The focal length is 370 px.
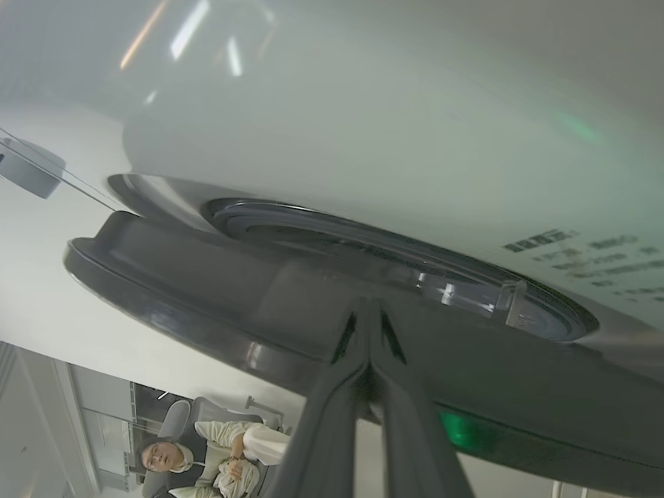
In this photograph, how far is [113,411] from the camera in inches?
95.12

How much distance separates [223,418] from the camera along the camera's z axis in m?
1.731

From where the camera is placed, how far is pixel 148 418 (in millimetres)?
2402

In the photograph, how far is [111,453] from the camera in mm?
2673

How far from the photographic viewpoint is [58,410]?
2.414 m

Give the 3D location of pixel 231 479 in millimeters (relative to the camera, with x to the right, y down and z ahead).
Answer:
(-422, 976, 1565)

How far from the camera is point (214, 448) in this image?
1671 millimetres

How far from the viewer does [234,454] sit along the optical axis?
1.653m

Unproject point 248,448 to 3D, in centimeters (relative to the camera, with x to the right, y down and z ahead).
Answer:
(-36.7, 88.2, 163.2)

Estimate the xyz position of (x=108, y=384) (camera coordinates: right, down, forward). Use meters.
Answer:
(-1.361, 0.828, 2.308)

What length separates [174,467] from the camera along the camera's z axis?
161.6 centimetres

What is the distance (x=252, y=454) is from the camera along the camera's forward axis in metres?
1.629
